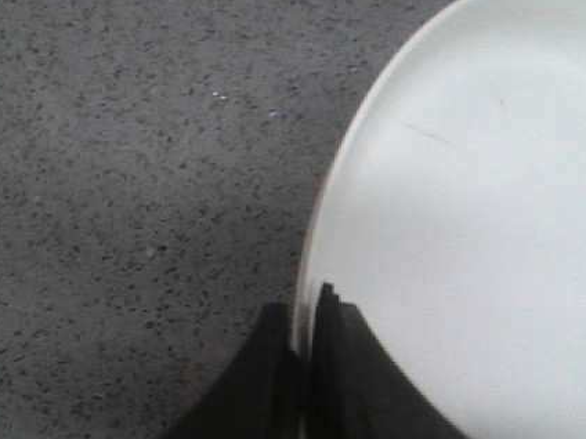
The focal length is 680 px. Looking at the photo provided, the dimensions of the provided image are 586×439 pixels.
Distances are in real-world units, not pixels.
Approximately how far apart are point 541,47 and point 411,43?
0.053 meters

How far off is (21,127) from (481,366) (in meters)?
0.205

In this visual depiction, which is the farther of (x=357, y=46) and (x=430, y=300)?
(x=357, y=46)

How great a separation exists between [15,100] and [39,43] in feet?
0.091

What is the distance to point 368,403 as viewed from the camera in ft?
0.274

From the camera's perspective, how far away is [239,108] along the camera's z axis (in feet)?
0.960

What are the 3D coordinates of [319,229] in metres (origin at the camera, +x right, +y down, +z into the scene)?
(0.006, 0.002, 0.153)

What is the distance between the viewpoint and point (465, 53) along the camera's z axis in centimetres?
17.8

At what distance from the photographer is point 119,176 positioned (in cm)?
27.9

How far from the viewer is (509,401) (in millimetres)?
182

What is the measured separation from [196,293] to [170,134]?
0.225 ft

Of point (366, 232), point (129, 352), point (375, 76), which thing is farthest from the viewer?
point (375, 76)

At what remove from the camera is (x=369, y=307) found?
0.165m

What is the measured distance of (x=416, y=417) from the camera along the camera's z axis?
81 millimetres

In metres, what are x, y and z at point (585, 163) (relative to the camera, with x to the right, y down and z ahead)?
(0.086, -0.016, 0.197)

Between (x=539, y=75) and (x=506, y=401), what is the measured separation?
9.1 cm

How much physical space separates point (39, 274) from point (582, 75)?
20.4 centimetres

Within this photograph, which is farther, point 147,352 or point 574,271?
point 147,352

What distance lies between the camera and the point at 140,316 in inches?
10.36

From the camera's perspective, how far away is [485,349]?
0.589 feet

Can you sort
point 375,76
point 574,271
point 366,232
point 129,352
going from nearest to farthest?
1. point 366,232
2. point 574,271
3. point 129,352
4. point 375,76

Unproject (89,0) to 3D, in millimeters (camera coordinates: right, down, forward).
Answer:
(-90, -97, 301)
